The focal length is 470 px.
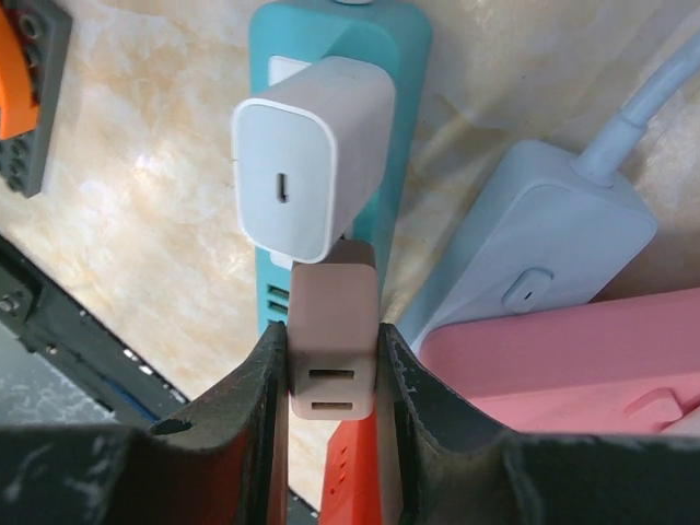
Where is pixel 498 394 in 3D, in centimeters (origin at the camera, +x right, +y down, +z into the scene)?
(4.5, 4.0, 14.3)

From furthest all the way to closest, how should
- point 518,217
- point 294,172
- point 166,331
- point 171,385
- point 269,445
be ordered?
point 171,385, point 166,331, point 518,217, point 294,172, point 269,445

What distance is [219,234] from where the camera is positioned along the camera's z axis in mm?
245

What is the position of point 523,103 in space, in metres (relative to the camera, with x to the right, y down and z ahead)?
(0.056, -0.051, 0.151)

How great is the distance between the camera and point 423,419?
76 millimetres

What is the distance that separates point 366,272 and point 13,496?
11.4 cm

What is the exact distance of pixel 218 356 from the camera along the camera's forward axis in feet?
1.028

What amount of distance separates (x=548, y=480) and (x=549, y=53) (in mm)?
141

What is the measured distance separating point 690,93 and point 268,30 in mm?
122

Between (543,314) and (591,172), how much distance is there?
0.049 meters

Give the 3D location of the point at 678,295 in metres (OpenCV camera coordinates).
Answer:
(0.102, 0.010, 0.145)

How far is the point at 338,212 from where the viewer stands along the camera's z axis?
0.118 metres

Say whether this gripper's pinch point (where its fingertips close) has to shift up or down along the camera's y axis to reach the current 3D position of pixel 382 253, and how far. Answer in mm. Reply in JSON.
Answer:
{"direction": "up", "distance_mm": 25}

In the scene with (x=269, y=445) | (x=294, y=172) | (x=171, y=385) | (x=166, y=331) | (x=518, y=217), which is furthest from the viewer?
(x=171, y=385)

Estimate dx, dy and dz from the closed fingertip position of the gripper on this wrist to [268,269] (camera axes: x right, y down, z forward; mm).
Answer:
(-31, -19, 50)

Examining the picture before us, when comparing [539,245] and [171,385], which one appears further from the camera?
[171,385]

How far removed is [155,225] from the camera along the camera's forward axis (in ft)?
0.863

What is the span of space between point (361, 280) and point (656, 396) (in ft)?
0.297

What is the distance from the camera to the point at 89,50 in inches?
8.31

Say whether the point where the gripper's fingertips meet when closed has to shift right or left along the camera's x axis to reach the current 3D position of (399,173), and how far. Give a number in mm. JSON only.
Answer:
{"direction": "right", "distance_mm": 21}

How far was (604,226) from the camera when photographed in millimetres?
133

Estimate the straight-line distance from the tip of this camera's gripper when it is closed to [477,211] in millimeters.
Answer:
59

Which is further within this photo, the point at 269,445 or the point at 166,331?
the point at 166,331

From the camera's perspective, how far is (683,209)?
0.491ft

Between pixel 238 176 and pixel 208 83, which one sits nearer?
pixel 238 176

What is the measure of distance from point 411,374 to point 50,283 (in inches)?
13.63

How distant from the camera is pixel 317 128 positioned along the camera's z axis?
0.339 ft
